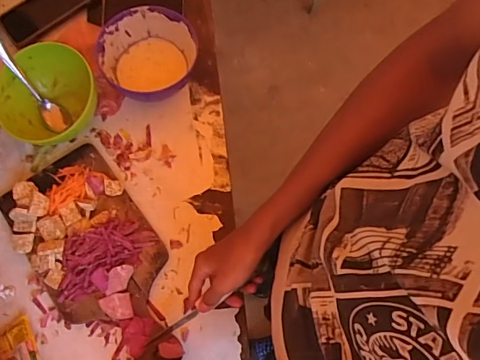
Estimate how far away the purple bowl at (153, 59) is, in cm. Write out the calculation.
Endpoints: (97, 51), (197, 51)
Physical span: about 15.6 cm
Span in pixels = 197 - 97 = 100 px
Focal length: about 450 px
Distance = focal length * physical span / span in pixels = 450 * 15.6 / 100 = 70.2 cm
